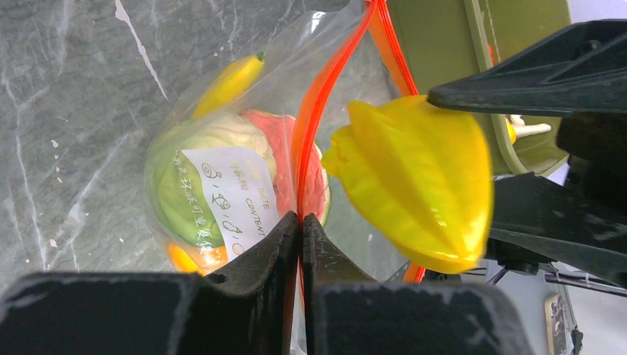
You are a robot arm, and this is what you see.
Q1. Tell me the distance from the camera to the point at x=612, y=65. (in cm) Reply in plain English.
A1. About 11.9 cm from the camera.

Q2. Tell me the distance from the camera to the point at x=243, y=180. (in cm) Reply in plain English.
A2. About 20.2 cm from the camera.

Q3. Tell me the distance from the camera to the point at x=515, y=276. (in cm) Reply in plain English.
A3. About 68.2 cm from the camera.

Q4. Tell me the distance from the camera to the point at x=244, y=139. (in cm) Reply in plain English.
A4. About 21.3 cm from the camera.

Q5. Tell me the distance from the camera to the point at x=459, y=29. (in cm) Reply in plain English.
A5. About 36.3 cm from the camera.

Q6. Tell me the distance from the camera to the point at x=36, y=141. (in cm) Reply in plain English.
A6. About 26.5 cm from the camera.

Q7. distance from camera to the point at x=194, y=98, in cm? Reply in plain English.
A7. About 33.8 cm.

